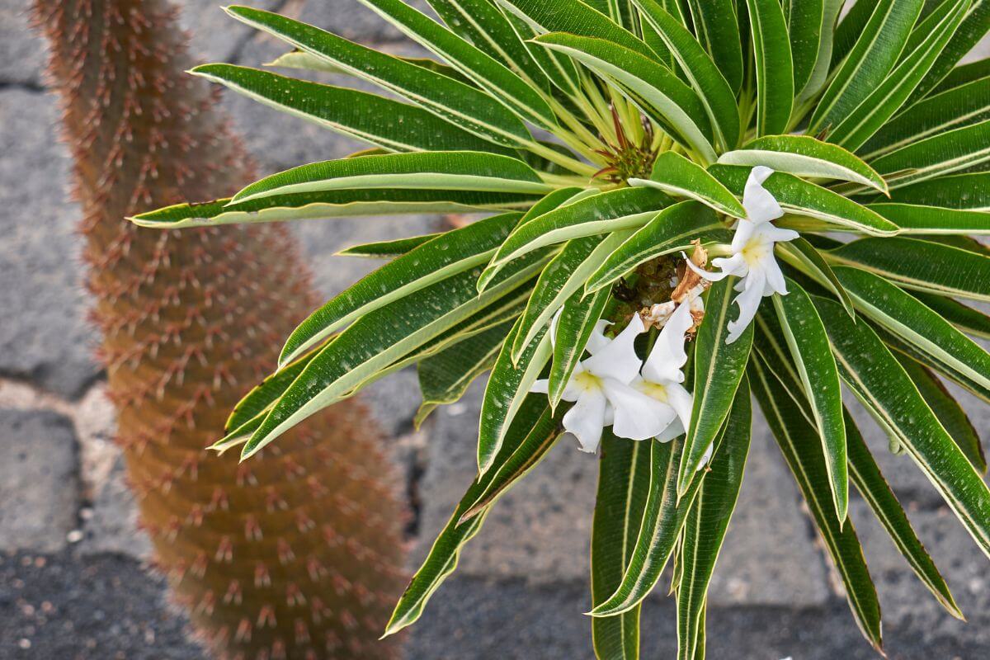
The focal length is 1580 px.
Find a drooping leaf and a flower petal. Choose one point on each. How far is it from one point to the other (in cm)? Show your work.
Drooping leaf: at (404, 175), depth ≈ 82.4 cm
Flower petal: at (635, 412), depth ≈ 80.0 cm
Gap across the image ≈ 17.0 cm
Depth gap = 82.4 - 80.0 = 2.4 cm
Distance = √(gap across the image² + depth gap²) = √(17.0² + 2.4²) = 17.2 cm
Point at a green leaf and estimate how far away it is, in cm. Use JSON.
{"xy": [327, 207], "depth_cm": 87.0}
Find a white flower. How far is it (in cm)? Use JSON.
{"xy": [753, 252], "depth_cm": 76.8}
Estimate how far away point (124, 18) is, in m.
1.044
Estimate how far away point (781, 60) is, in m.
0.829
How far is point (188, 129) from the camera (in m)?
1.103
